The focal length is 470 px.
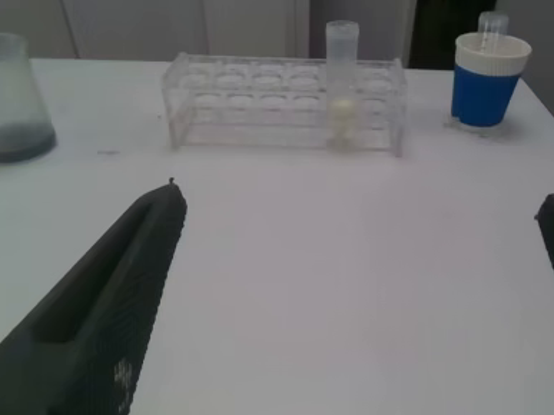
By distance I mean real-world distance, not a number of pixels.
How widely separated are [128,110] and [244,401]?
40.8 centimetres

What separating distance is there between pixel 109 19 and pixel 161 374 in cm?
134.5

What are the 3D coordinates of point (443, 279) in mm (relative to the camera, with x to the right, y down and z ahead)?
(124, 54, 334)

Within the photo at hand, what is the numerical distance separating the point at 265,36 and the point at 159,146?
759 millimetres

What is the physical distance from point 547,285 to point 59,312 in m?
0.341

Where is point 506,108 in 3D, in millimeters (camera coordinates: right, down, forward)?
(257, -112, 501)

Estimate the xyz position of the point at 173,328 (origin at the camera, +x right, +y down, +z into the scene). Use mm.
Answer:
(-68, 81, 315)

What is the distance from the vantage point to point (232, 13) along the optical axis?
1.246 meters

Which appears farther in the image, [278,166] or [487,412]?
[278,166]

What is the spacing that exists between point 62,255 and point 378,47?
3.513 ft

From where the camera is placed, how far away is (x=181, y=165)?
18.60 inches

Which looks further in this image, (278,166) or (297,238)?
(278,166)

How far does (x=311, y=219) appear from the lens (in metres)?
0.398

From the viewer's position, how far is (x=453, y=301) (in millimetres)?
318

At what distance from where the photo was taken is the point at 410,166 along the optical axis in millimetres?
455

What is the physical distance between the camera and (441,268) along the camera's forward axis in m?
0.344

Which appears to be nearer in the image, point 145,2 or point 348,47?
point 348,47

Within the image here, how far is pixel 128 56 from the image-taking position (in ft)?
4.784

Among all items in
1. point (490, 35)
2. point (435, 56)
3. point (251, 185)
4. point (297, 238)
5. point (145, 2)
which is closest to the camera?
point (297, 238)

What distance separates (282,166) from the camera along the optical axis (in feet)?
1.518

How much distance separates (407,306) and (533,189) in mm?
201

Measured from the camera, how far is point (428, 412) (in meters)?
0.256

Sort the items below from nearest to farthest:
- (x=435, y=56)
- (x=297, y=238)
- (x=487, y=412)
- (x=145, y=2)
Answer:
(x=487, y=412), (x=297, y=238), (x=145, y=2), (x=435, y=56)
